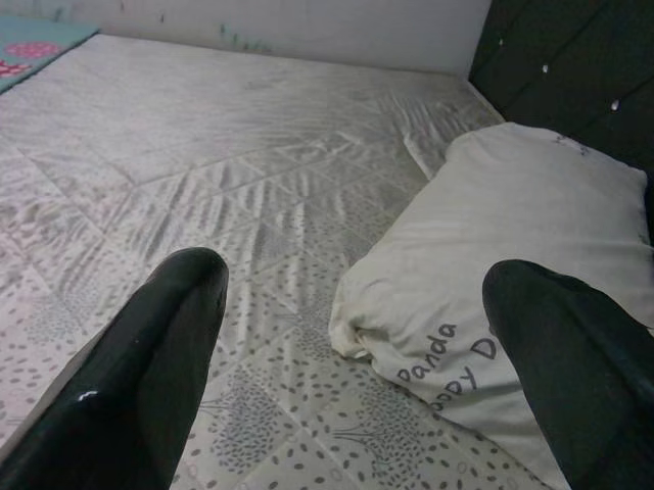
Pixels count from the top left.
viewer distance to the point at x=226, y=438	39.2 cm
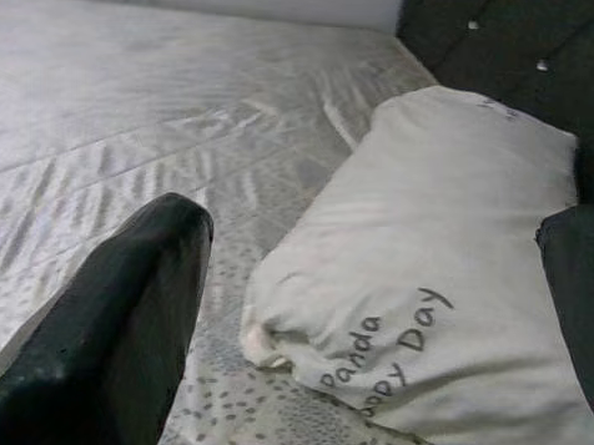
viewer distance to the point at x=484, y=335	43.8 cm
